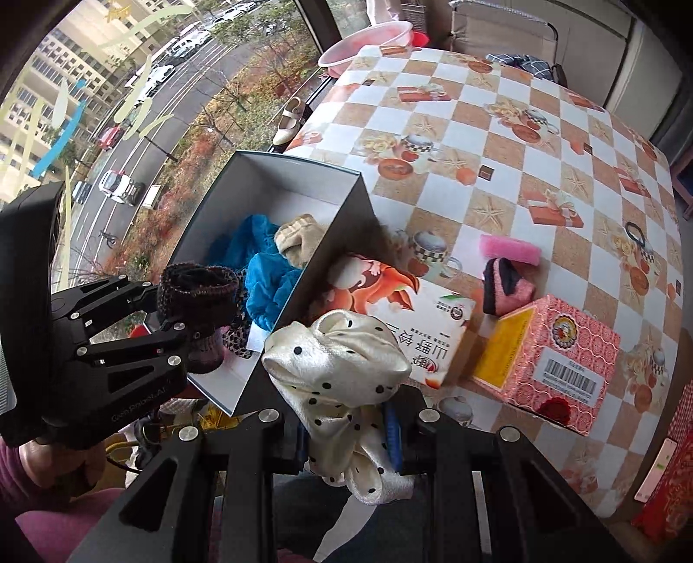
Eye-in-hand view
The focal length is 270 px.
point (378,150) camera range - 37.0 cm
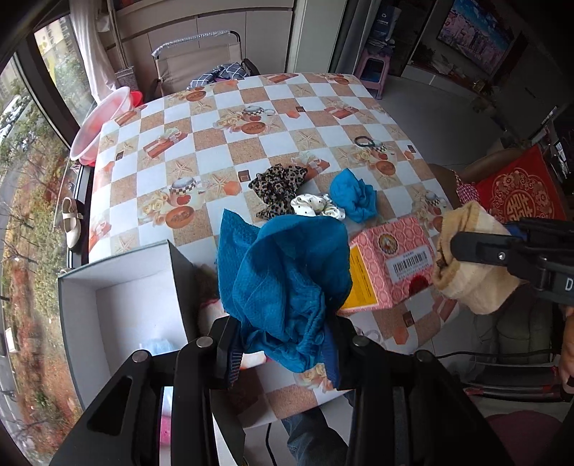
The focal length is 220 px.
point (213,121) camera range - 42.2 cm
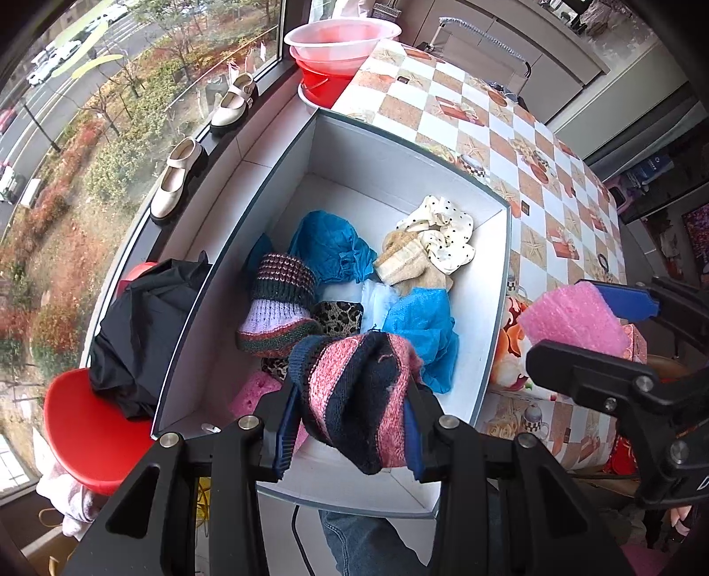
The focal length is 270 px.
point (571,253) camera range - 37.1 cm
